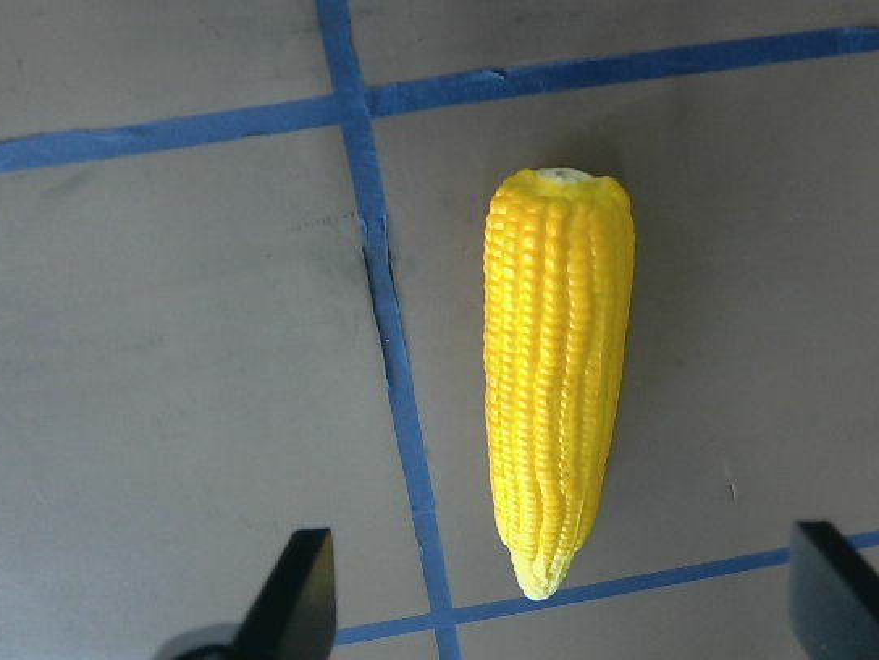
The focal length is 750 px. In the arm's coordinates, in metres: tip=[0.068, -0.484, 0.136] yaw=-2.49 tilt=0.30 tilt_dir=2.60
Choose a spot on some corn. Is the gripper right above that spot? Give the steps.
Corn: at (559, 224)
Going straight down, the gripper lands at: (499, 333)
Gap right in the picture ≈ 0.020 m
Gap up in the picture ≈ 0.040 m
Picture right, in the arm's axes = (cos(yaw), sin(yaw)) = (cos(-2.49), sin(-2.49)) = (-0.795, -0.606)
Picture up, in the arm's axes = (-sin(yaw), cos(yaw)) = (0.606, -0.795)
Move = gap right · picture right + gap up · picture up = 0.020 · (-0.795, -0.606) + 0.040 · (0.606, -0.795) = (0.008, -0.044) m
Goal = tip + move = (0.068, -0.484) + (0.008, -0.044) = (0.076, -0.528) m
Length of the move = √(0.008² + (-0.044)²) = 0.045 m
Lined up (within 0.02 m)? 0.045 ≥ 0.02, so no
